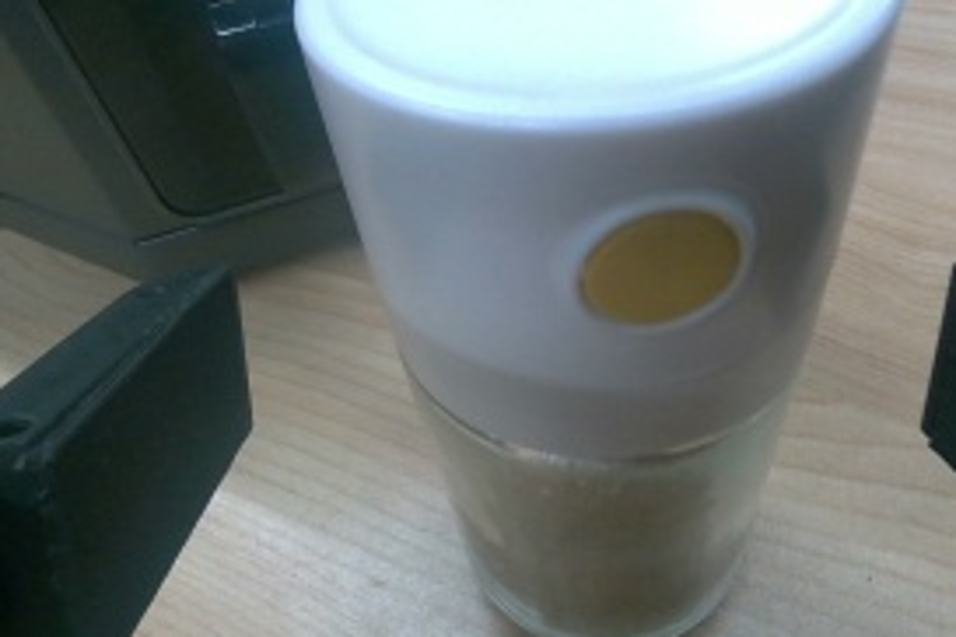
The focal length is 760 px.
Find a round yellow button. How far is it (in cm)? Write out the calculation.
Location: (663, 264)
Edges: (587, 304), (734, 230)
Apparent span = sqrt((734 - 587)^2 + (304 - 230)^2) = 165 px
Actual span: about 1.4 cm
Depth = focal length * actual span / apparent span = 760 * 1.4 / 165 = 6.4 cm
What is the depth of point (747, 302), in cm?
7.2
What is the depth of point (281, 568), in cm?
16.2
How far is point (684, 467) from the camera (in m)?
0.091
